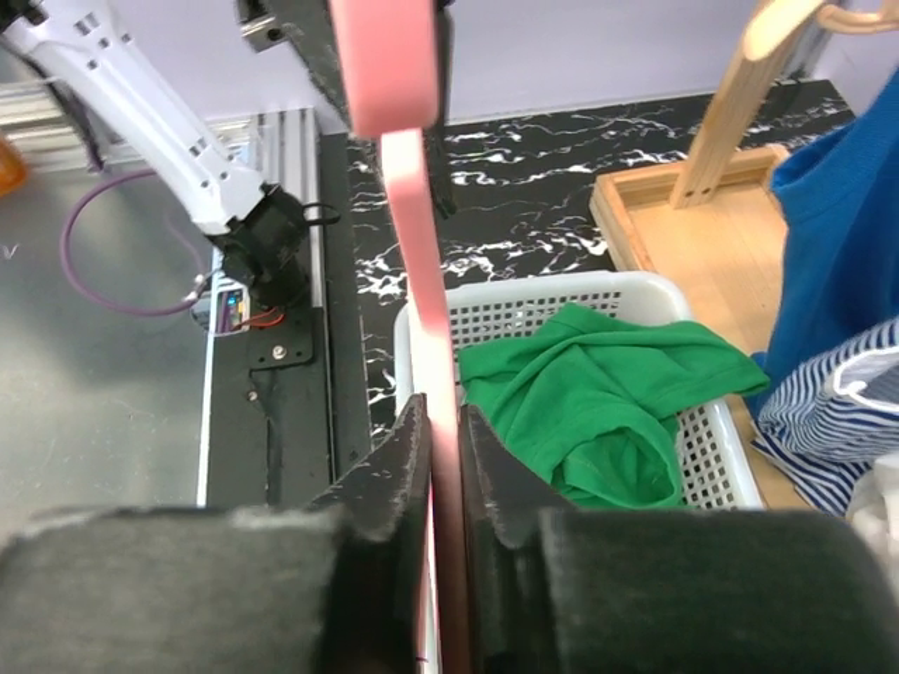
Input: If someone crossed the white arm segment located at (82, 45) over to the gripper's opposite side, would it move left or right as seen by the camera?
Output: right
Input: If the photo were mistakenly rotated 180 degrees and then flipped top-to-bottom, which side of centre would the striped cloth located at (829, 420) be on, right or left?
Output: left
